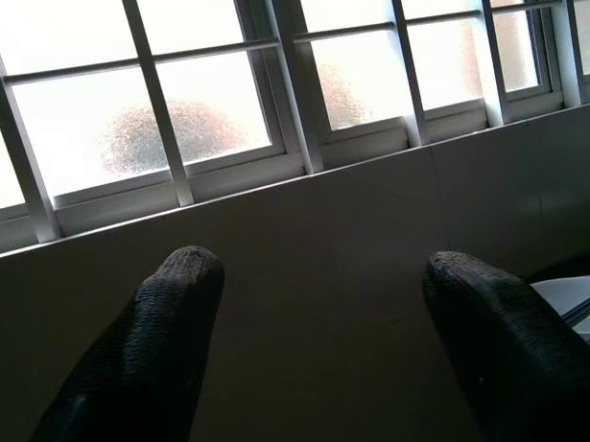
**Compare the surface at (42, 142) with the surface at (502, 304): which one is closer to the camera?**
Comparing the surface at (42, 142) and the surface at (502, 304), the smaller distance from the camera belongs to the surface at (502, 304).

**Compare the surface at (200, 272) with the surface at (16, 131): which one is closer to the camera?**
Comparing the surface at (200, 272) and the surface at (16, 131), the smaller distance from the camera belongs to the surface at (200, 272).

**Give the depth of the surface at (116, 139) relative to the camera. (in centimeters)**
The surface at (116, 139) appears at a camera distance of 51.3 centimetres.

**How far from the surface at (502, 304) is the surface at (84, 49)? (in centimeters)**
distance from the surface at (84, 49) to the surface at (502, 304) is roughly 57.1 centimetres

